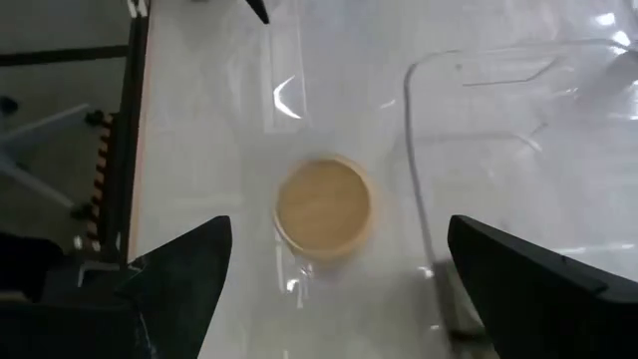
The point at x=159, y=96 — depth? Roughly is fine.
From where the picture was taken, the point at x=159, y=96 is about 339 millimeters away.

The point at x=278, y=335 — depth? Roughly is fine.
From where the picture was taken, the point at x=278, y=335 is about 255 millimeters away.

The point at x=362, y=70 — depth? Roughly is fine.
From where the picture was taken, the point at x=362, y=70 is about 346 millimeters away.

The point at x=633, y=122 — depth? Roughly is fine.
From where the picture was taken, the point at x=633, y=122 is about 317 millimeters away.

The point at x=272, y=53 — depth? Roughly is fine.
From where the picture was taken, the point at x=272, y=53 is about 356 millimeters away.

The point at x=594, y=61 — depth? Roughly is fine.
From where the picture was taken, the point at x=594, y=61 is about 345 millimeters away.

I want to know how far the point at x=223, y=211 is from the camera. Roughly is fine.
The estimated depth of the point at x=223, y=211 from the camera is 292 millimeters.

